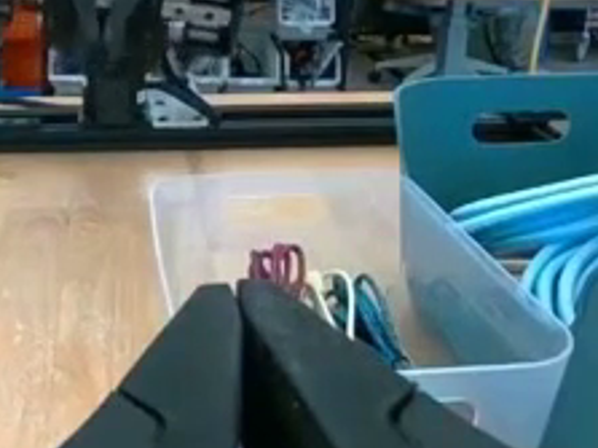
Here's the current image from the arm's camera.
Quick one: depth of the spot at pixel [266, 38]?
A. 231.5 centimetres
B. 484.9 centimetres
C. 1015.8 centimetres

A

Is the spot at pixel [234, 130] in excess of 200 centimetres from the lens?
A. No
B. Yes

A

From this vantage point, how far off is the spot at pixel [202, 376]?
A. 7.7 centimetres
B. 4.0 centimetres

A

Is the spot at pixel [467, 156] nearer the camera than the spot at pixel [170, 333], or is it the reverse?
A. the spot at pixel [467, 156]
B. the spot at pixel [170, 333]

B

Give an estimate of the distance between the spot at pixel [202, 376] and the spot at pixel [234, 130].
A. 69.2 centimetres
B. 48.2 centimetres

A

